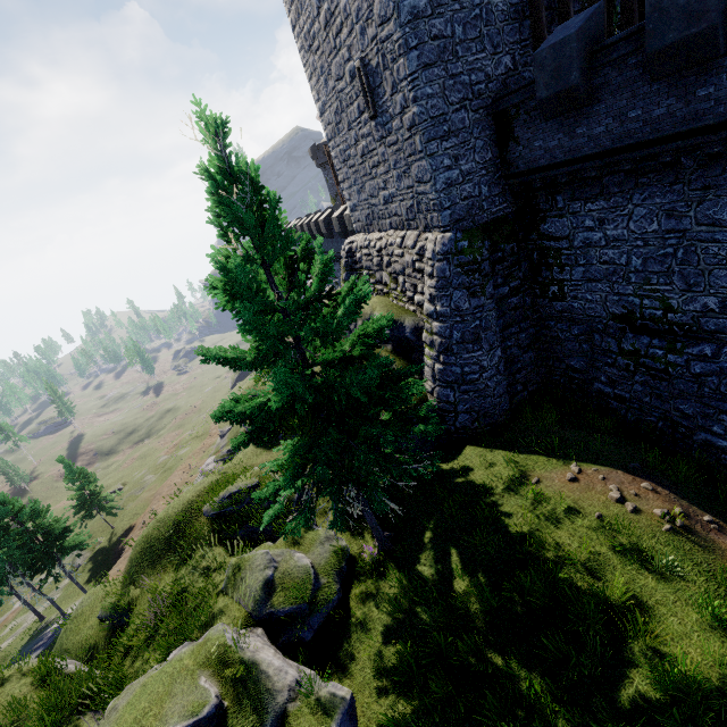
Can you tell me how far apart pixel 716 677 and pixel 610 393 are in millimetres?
9395

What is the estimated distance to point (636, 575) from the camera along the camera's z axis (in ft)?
27.7

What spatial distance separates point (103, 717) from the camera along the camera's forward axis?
8.73 m

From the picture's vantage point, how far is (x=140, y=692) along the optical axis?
8.75m

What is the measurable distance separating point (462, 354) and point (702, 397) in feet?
24.3

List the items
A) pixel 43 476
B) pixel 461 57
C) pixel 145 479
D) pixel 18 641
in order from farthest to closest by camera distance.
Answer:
pixel 43 476, pixel 145 479, pixel 18 641, pixel 461 57

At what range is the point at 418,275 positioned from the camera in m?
15.8

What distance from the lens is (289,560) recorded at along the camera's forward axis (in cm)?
1177

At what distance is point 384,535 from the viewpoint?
39.7ft

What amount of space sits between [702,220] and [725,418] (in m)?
5.87

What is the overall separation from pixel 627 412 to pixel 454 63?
45.6 feet

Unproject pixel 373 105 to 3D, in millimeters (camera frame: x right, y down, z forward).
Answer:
(386, -10320, 14516)

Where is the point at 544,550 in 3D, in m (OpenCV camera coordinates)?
(4.86, 5.01, 9.74)

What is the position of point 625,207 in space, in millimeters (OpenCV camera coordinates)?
(8227, -4908, 11422)

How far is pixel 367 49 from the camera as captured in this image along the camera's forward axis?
44.1ft

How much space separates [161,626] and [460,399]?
1248 cm

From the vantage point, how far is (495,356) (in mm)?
14508

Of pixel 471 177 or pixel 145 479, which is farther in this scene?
pixel 145 479

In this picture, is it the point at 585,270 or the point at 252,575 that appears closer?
the point at 252,575

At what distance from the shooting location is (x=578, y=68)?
32.7 feet

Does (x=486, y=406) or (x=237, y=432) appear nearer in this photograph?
(x=486, y=406)

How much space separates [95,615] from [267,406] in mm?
14565

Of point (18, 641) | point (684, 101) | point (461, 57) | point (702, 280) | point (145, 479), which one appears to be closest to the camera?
point (684, 101)
